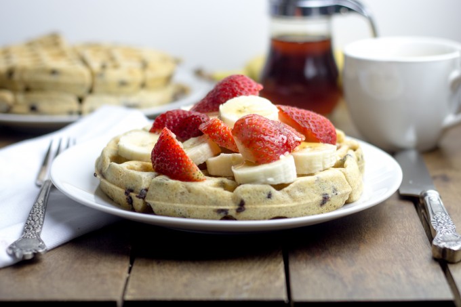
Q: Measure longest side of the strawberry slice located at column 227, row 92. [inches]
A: Approximately 1.8in.
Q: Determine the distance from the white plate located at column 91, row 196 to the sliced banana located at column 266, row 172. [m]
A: Roughly 0.114m in a straight line.
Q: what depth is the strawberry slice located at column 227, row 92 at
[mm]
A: Depth: 652mm.
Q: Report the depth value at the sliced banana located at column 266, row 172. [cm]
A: 57.0cm.
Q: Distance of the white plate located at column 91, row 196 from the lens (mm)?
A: About 604mm from the camera.
